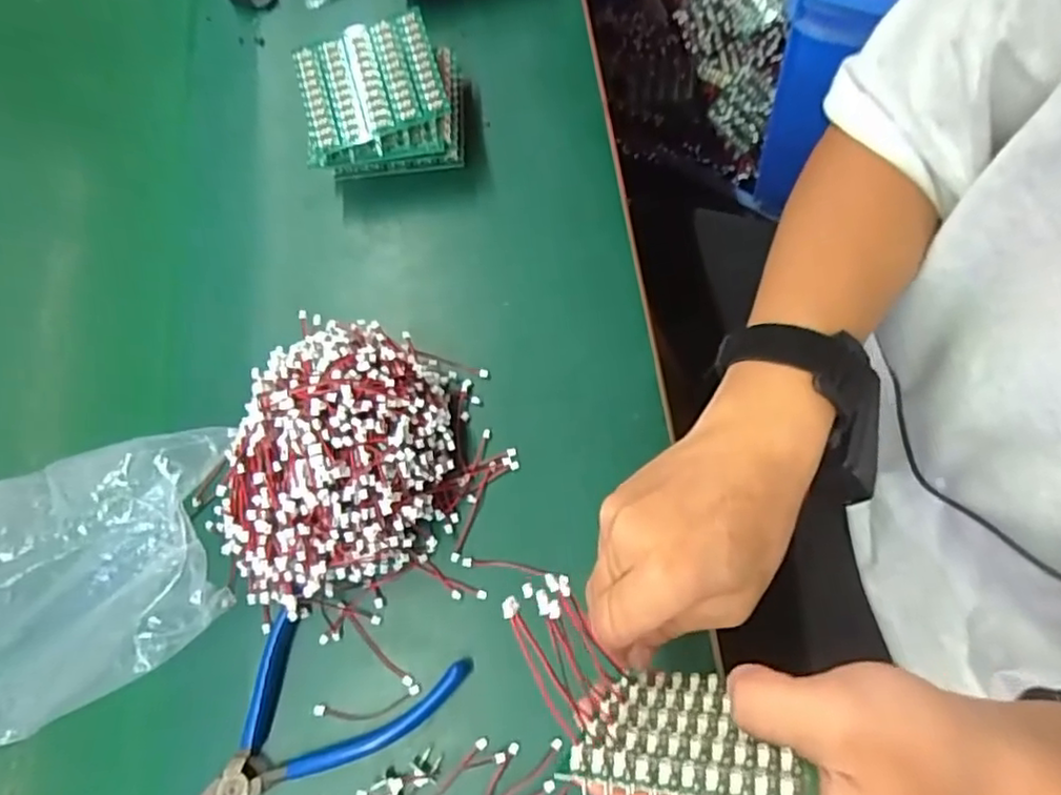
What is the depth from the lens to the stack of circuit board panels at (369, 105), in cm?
44.0
